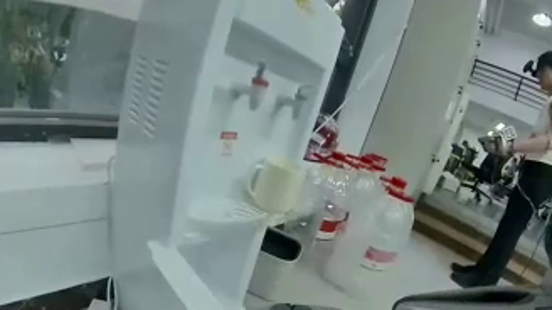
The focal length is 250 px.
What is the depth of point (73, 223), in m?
0.47
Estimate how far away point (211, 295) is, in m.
0.32
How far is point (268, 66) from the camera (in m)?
0.41
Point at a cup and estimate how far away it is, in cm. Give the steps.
Position in the image: (276, 181)
Edges: (267, 212), (280, 159)
Size in pixels = sqrt((280 - 267)^2 + (212 - 159)^2) = 55 px
Real size ≈ 10.2 cm
Depth = focal length * real size / size in pixels = 250 * 10.2 / 55 = 46.4 cm
